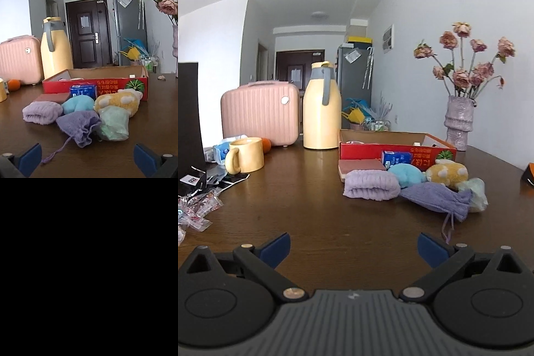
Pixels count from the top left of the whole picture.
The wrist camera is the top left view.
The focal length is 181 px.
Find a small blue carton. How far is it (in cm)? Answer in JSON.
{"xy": [83, 92], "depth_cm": 50.1}
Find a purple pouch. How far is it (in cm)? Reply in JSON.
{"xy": [80, 127], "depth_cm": 30.6}
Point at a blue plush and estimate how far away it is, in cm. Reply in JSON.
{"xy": [78, 104], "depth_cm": 43.8}
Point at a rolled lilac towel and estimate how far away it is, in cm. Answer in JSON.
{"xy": [41, 113], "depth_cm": 40.1}
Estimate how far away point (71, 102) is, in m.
0.448
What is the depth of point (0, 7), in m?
2.656
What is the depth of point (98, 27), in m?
4.555
